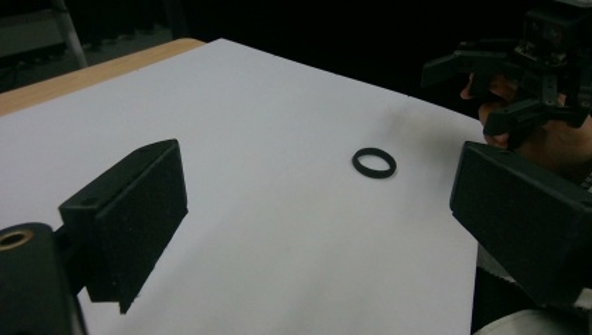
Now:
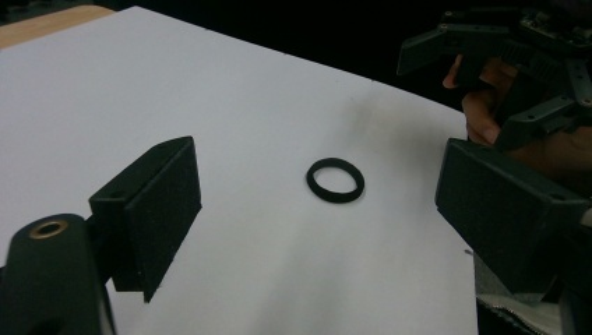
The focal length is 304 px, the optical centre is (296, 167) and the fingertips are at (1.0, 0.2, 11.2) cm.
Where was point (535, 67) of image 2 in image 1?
[524, 81]
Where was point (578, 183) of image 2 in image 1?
[577, 176]
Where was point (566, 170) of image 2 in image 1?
[564, 165]
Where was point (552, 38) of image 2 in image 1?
[534, 60]
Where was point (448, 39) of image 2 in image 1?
[461, 62]
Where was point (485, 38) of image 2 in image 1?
[489, 61]
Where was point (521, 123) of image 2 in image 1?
[499, 115]
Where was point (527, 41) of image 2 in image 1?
[519, 63]
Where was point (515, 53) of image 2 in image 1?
[512, 72]
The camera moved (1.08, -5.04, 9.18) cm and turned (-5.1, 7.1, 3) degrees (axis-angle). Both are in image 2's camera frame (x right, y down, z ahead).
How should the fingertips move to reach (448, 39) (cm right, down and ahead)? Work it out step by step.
Same point in image 1: (461, 62)
Lens distortion: small
With the camera's turn undone = (461, 62) rotated by (5.1, -7.1, -3) degrees = (414, 30)
Parallax in x = 414 - 448 = -34 px
Pixels from centre = 414 - 296 = 118 px
Depth = (focal length × move right - pixels from centre × move ahead) / parallax = (304 × 1.08 - 118 × 9.18) / (-34) = (328.32 - 1083.24) / (-34) = -754.92 / (-34) = 22.2 cm
Right of the camera ≈ 11.3 cm
Down from the camera ≈ -9.4 cm
From the fingertips = (right, down, depth) - fingertips = (11.3, -9.4, 22.2) - (1.0, 0.2, 11.2) = (10.3, -9.6, 11.0) cm
Between the fingers? no
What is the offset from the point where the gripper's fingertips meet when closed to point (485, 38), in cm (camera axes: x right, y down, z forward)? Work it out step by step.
Same point in image 1: (489, 61)
Lens distortion: small
With the camera's turn undone = (489, 61) rotated by (5.1, -7.1, -3) degrees = (439, 29)
Parallax in x = 439 - 485 = -46 px
Pixels from centre = 439 - 296 = 143 px
Depth = (focal length × move right - pixels from centre × move ahead) / parallax = (304 × 1.08 - 143 × 9.18) / (-46) = (328.32 - 1312.74) / (-46) = -984.42 / (-46) = 21.4 cm
Right of the camera ≈ 13.5 cm
Down from the camera ≈ -9.2 cm
From the fingertips = (right, down, depth) - fingertips = (13.5, -9.2, 21.4) - (1.0, 0.2, 11.2) = (12.5, -9.4, 10.2) cm
Between the fingers? no
